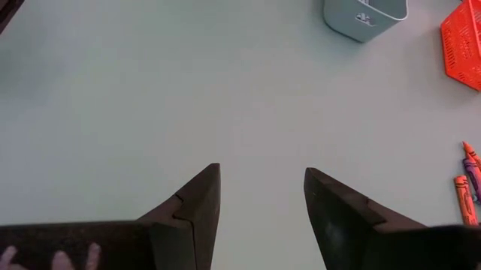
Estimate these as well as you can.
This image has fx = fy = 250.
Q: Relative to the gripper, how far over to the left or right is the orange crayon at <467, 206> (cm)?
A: Right 28.7 cm
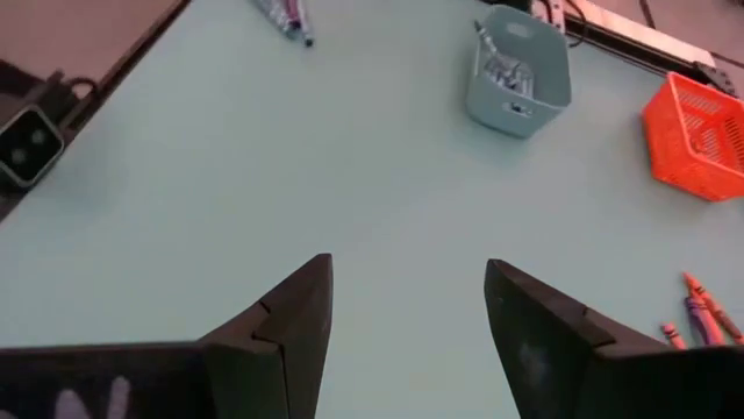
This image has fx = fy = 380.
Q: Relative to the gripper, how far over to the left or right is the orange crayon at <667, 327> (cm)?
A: Right 26.3 cm
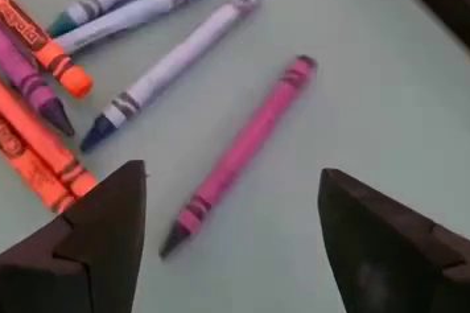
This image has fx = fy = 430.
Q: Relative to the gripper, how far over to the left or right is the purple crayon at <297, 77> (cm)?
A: Right 2.9 cm
